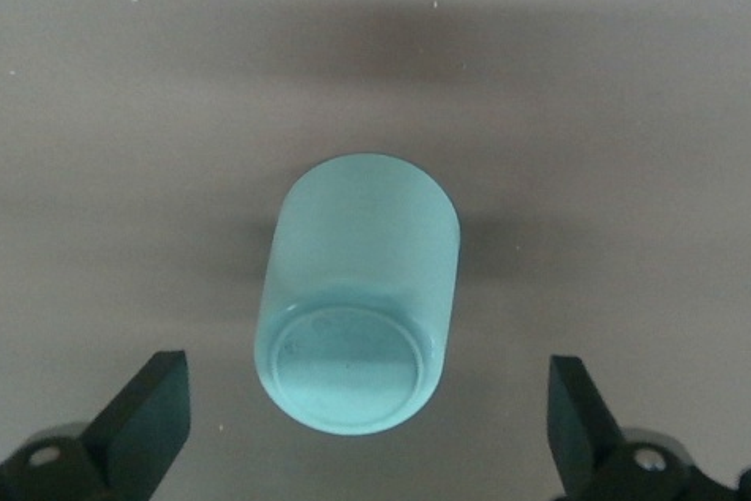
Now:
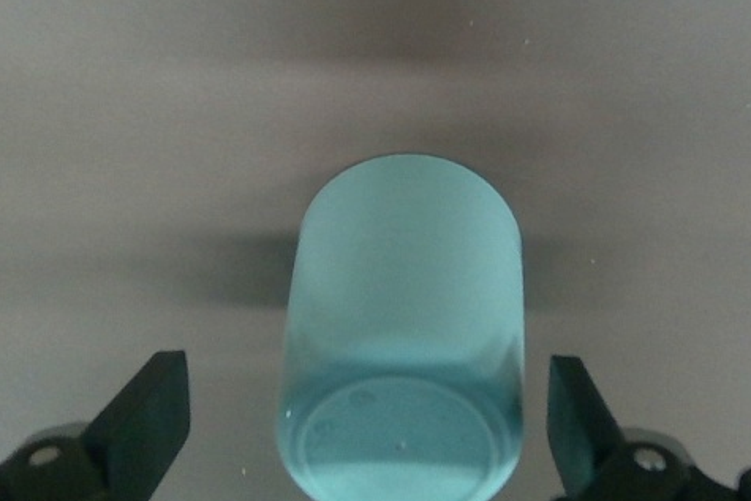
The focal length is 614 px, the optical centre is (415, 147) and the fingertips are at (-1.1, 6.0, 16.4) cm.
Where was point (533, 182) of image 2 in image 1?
[473, 179]
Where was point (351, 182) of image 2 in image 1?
[322, 175]
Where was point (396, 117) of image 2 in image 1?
[361, 124]
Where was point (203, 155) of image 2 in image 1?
[201, 150]
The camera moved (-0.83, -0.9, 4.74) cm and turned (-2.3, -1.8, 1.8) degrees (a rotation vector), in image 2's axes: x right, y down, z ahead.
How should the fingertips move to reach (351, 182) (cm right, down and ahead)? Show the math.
Match in image 1: (322, 175)
Lens distortion: small
Corrected for the turn = (322, 175) rotated by (2.3, 1.8, -1.8) degrees = (342, 153)
Shift in y = 153 - 182 = -29 px
Pixels from centre = 153 - 147 = 6 px
Depth = (focal length · move down - pixels from centre · move ahead) / shift = (614 · (-0.9) - 6 · 4.74) / (-29) = (-552.6 - 28.44) / (-29) = -581.04 / (-29) = 20.0 cm
Right of the camera = (x - centre x) · depth / focal length = (351 - 415) · 20.0 / 614 = -2.1 cm
Down from the camera = (y - centre y) · depth / focal length = (182 - 147) · 20.0 / 614 = 1.1 cm
From the fingertips = (right, down, depth) - fingertips = (-2.1, 1.1, 20.0) - (-1.1, 6.0, 16.4) = (-1.0, -4.9, 3.6) cm
Would closing now pinch that exact spot? no
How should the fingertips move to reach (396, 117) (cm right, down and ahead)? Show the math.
Match in image 1: (361, 124)
Lens distortion: small
Corrected for the turn = (361, 124) rotated by (2.3, 1.8, -1.8) degrees = (379, 101)
Shift in x = 379 - 396 = -17 px
Pixels from centre = 379 - 415 = -36 px
Depth = (focal length · move right - pixels from centre · move ahead) / shift = (614 · (-0.83) - (-36) · 4.74) / (-17) = (-509.62 - (-170.64)) / (-17) = -338.98 / (-17) = 19.9 cm
Right of the camera = (x - centre x) · depth / focal length = (396 - 415) · 19.9 / 614 = -0.6 cm
Down from the camera = (y - centre y) · depth / focal length = (117 - 147) · 19.9 / 614 = -1.0 cm
From the fingertips = (right, down, depth) - fingertips = (-0.6, -1.0, 19.9) - (-1.1, 6.0, 16.4) = (0.5, -7.0, 3.5) cm
Would closing now pinch that exact spot? no
